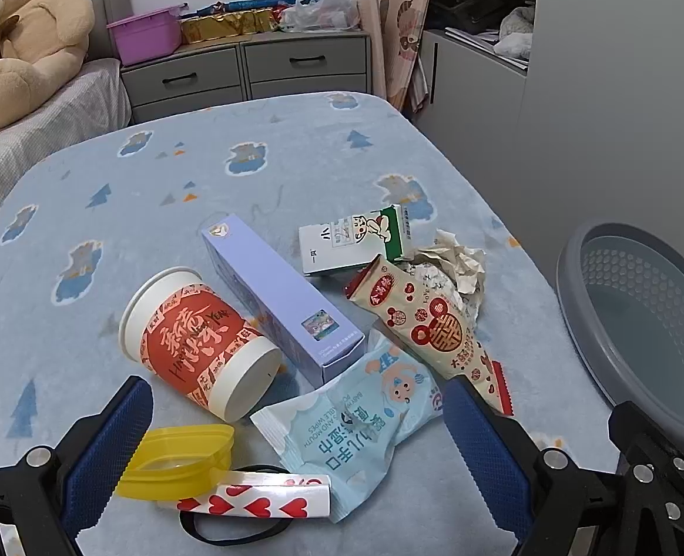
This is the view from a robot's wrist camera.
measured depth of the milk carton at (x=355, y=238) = 25.0 cm.
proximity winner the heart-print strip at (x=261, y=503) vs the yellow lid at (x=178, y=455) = The heart-print strip.
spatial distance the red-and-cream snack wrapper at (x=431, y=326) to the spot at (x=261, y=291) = 10.4 cm.
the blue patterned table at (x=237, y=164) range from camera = 41.2 cm.
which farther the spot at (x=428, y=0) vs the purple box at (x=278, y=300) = The spot at (x=428, y=0).
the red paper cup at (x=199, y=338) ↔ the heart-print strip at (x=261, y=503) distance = 9.0 cm.
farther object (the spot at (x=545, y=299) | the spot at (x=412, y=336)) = The spot at (x=545, y=299).
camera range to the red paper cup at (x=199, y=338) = 17.6 cm.
